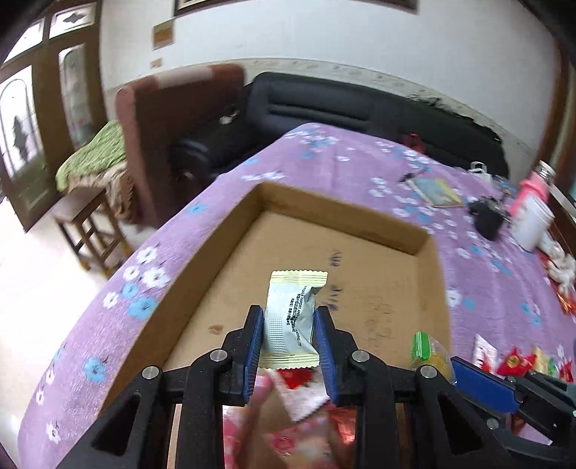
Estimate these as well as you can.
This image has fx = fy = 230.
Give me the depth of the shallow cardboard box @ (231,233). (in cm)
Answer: 21.7 centimetres.
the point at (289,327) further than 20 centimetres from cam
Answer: Nope.
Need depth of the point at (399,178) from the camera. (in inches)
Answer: 15.4 inches.
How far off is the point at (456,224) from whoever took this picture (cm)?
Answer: 30.5 centimetres.
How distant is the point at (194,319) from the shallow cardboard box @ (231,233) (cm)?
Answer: 8.9 centimetres.
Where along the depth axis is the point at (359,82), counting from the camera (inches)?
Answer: 49.0 inches.
